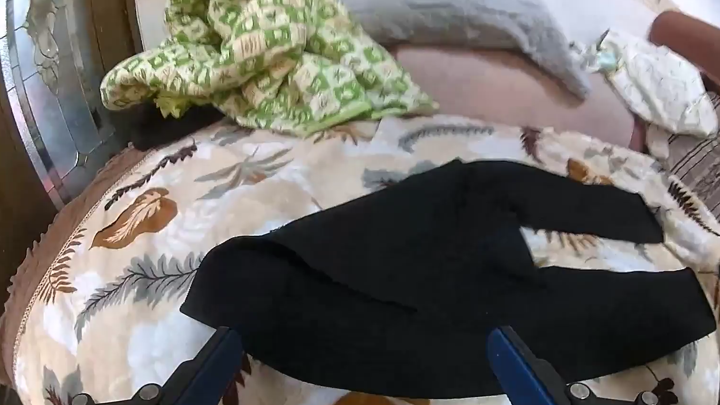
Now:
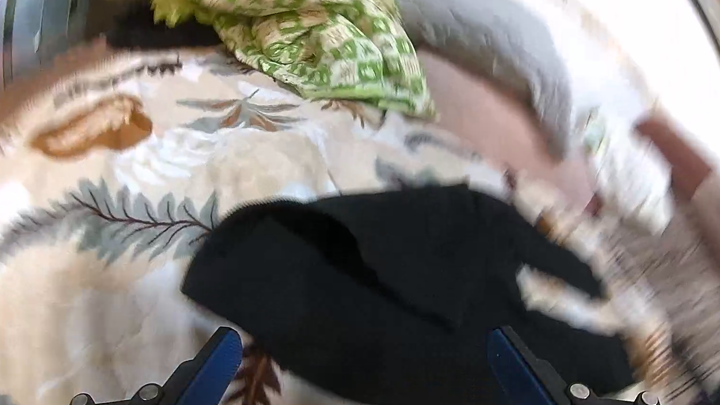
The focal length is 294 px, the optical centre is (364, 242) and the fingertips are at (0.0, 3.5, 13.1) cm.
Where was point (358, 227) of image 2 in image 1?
[307, 240]
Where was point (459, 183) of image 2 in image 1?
[449, 161]
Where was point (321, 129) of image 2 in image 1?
[301, 165]
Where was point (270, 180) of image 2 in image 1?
[249, 225]
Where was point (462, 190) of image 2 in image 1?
[454, 167]
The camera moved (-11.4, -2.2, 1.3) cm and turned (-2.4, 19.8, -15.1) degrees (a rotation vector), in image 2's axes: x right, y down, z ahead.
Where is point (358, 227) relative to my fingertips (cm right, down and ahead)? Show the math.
Same point in image 1: (307, 240)
Lens distortion: small
Without the rotation = (307, 240) rotated by (2.4, -19.8, 15.1) degrees = (195, 195)
Shift in x = 195 − 358 = -163 px
Pixels from centre = 195 − 364 = -169 px
Depth = (focal length × move right − pixels from centre × move ahead) ÷ shift = (294 × (-11.4) − (-169) × 1.3) ÷ (-163) = (-3351.6 − (-219.7)) ÷ (-163) = -3131.9 ÷ (-163) = 19.2 cm
Right of the camera = (x − centre x) × depth ÷ focal length = (358 − 364) × 19.2 ÷ 294 = -0.4 cm
Down from the camera = (y − centre y) × depth ÷ focal length = (227 − 242) × 19.2 ÷ 294 = -1.0 cm
Offset = (right, down, depth) − fingertips = (-0.4, -1.0, 19.2) − (0.0, 3.5, 13.1) = (-0.4, -4.5, 6.1) cm
Would closing now pinch that exact spot? no
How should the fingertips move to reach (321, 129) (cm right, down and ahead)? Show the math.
Same point in image 1: (301, 165)
Lens distortion: small
Without the rotation = (301, 165) rotated by (2.4, -19.8, 15.1) degrees = (210, 110)
Shift in x = 210 − 321 = -111 px
Pixels from centre = 210 − 364 = -154 px
Depth = (focal length × move right − pixels from centre × move ahead) ÷ shift = (294 × (-11.4) − (-154) × 1.3) ÷ (-111) = (-3351.6 − (-200.2)) ÷ (-111) = -3151.4 ÷ (-111) = 28.4 cm
Right of the camera ≈ -4.4 cm
Down from the camera ≈ -11.6 cm
Offset = (right, down, depth) − fingertips = (-4.4, -11.6, 28.4) − (0.0, 3.5, 13.1) = (-4.4, -15.1, 15.3) cm
Would closing now pinch that exact spot? no
